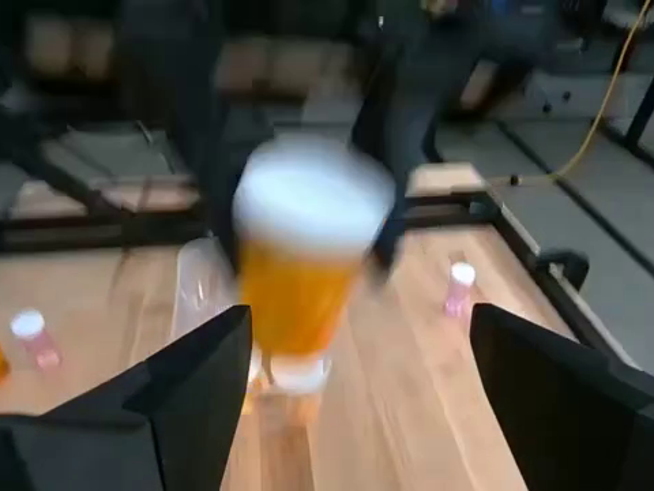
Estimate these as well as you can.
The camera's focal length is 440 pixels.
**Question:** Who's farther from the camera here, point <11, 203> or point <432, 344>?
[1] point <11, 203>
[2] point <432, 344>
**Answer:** 1

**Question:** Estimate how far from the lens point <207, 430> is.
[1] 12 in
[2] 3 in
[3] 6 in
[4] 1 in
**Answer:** 2

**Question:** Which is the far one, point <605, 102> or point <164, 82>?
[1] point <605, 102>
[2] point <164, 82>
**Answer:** 1

